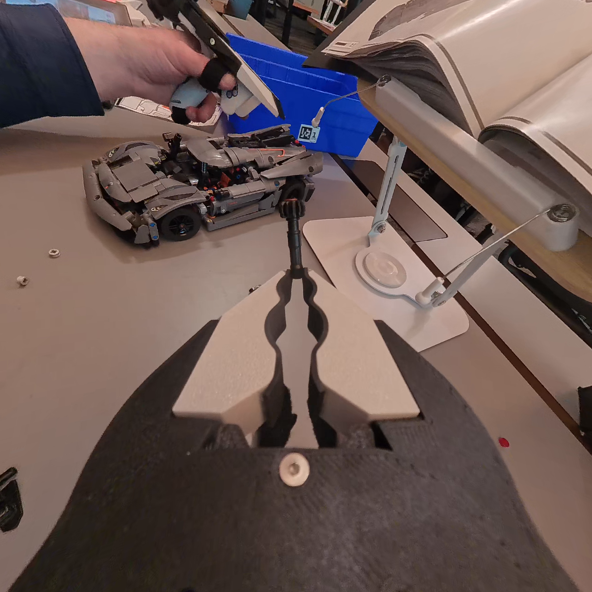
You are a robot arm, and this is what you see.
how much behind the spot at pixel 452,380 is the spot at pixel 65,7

17.4 centimeters

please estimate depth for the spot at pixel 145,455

5.5 centimeters

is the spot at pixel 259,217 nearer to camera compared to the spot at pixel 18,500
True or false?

false

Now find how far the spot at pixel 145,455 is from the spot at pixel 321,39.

393.4 centimeters

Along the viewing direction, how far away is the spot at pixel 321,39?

275.1 centimeters

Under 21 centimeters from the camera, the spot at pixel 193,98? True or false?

false

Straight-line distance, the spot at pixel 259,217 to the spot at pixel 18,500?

32.5 centimeters

